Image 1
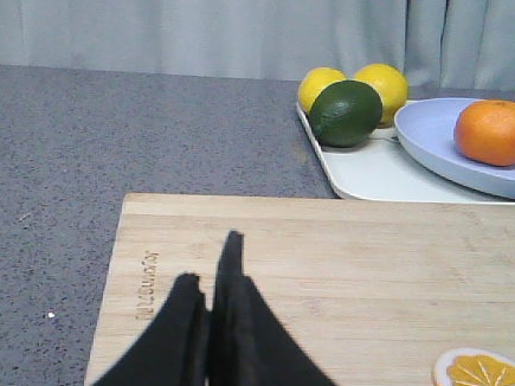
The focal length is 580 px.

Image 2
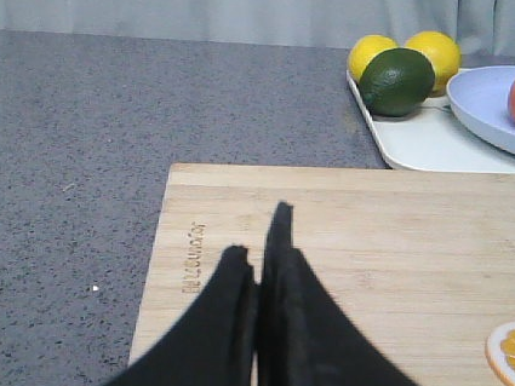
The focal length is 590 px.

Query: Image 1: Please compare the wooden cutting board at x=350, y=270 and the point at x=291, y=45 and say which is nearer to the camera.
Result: The wooden cutting board at x=350, y=270 is in front.
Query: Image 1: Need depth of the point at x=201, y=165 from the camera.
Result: Maybe 564 millimetres.
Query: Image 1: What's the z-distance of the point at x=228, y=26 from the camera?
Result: I'd say 792 millimetres.
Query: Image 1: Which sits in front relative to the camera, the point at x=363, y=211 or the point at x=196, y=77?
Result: The point at x=363, y=211, by the look of it.
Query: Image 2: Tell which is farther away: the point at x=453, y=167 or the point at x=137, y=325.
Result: The point at x=453, y=167.
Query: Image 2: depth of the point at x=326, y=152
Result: It's 539 millimetres away.
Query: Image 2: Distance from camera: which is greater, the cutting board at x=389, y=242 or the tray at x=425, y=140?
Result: The tray is farther.
